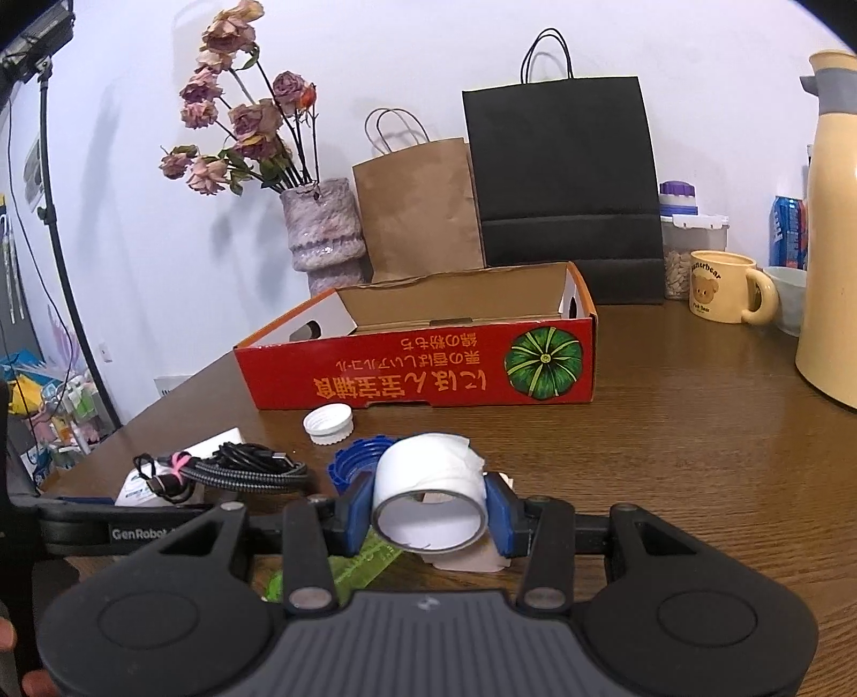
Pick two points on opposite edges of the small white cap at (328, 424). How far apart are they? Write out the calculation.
Actual span ≈ 3.8 cm
Edges: (307, 434), (352, 415)
Apparent span = √((352 − 307)² + (434 − 415)²) = 49 px
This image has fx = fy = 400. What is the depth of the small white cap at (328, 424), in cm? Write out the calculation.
Depth = focal length × actual span / apparent span = 400 × 3.8 / 49 = 31.0 cm
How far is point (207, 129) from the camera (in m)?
0.673
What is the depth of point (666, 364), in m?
0.324
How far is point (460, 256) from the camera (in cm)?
58.3
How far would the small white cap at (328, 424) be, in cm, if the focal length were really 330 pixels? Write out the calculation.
Depth = focal length × actual span / apparent span = 330 × 3.8 / 49 = 25.6 cm
